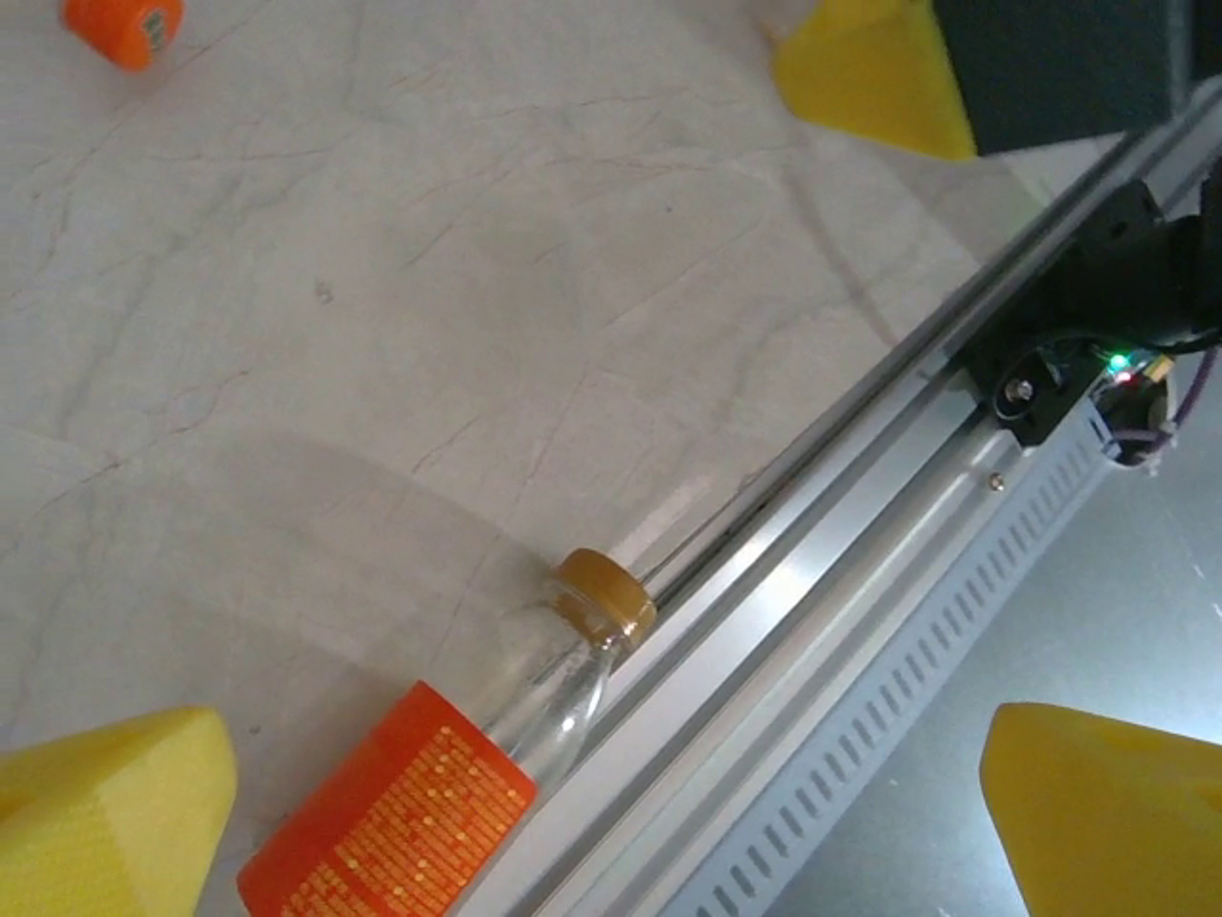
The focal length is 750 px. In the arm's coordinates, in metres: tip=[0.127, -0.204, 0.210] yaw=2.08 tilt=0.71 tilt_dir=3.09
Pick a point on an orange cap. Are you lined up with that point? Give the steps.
Orange cap: pixel (125, 29)
Spot straight below the gripper: (377, 623)
Gap right in the picture ≈ -0.085 m
Gap up in the picture ≈ 0.178 m
Picture right, in the arm's axes = (cos(yaw), sin(yaw)) = (cos(2.08), sin(2.08)) = (-0.487, 0.873)
Picture up, in the arm's axes = (-sin(yaw), cos(yaw)) = (-0.873, -0.487)
Move = gap right × picture right + gap up × picture up = -0.085 × (-0.487, 0.873) + 0.178 × (-0.873, -0.487) = (-0.114, -0.161) m
Target = tip + move = (0.127, -0.204) + (-0.114, -0.161) = (0.013, -0.365) m
Length of the move = √((-0.114)² + (-0.161)²) = 0.197 m
Lined up (within 0.02 m)? 0.197 ≥ 0.02, so no
